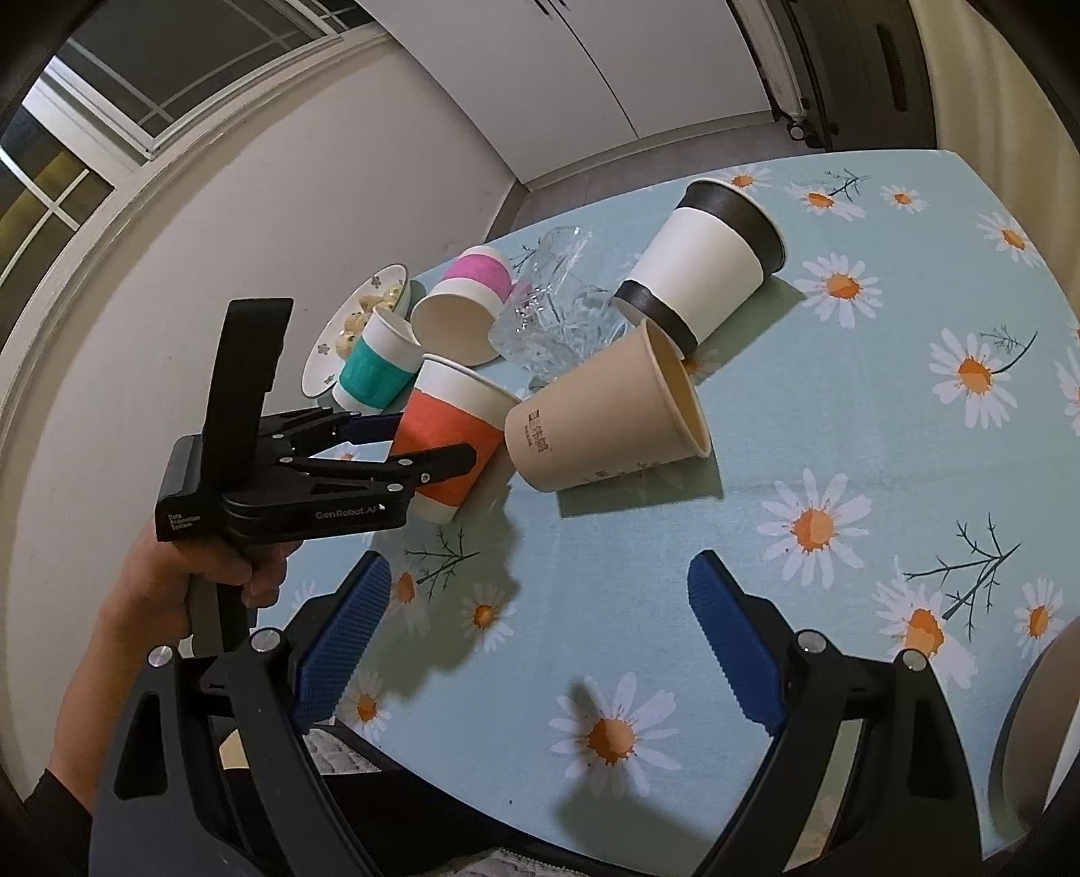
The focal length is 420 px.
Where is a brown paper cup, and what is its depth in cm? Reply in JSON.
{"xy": [624, 412], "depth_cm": 17.0}
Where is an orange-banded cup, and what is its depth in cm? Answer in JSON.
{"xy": [451, 406], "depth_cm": 23.1}
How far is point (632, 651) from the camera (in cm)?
17.6
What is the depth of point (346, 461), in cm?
19.1
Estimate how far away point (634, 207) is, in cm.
32.7
